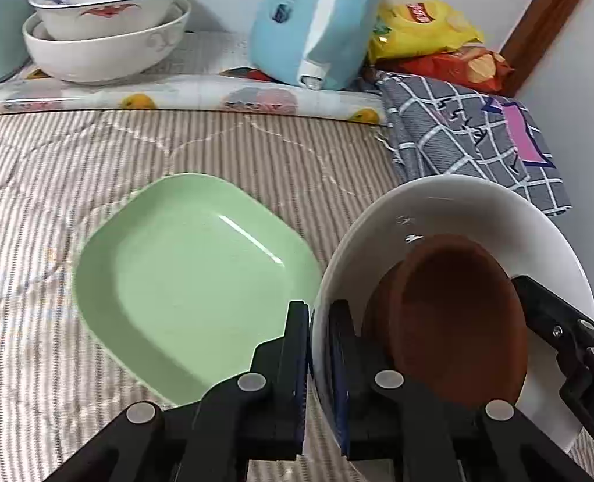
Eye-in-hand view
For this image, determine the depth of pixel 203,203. 9.9 inches
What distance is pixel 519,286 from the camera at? 5.3 inches
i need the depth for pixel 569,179 19.3 inches
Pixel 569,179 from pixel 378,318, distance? 24.0 inches
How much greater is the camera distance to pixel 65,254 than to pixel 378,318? 4.9 inches
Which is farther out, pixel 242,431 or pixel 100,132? pixel 100,132
